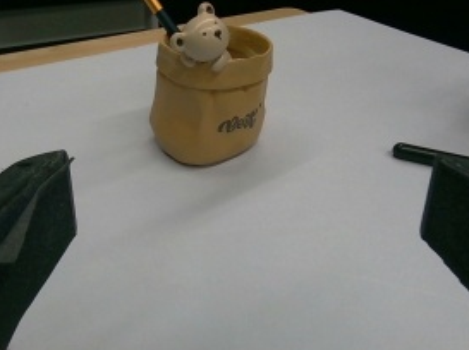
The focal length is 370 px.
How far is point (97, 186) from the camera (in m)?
0.241
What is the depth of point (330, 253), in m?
0.208
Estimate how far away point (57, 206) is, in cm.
8.2
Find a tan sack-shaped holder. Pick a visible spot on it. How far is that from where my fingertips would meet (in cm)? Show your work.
Where the fingertips would meet: pixel (241, 174), depth ≈ 11.4 cm
Tan sack-shaped holder: pixel (208, 107), depth ≈ 23.5 cm
Ahead = object depth - fingertip depth = 23.5 - 11.4 = 12.1 cm
Right of the fingertips ≈ -1.1 cm
Down from the fingertips ≈ -3.4 cm
Total distance = √(ahead² + right² + down²) = √(12.1² + (-1.1)² + (-3.4)²) = 12.6 cm
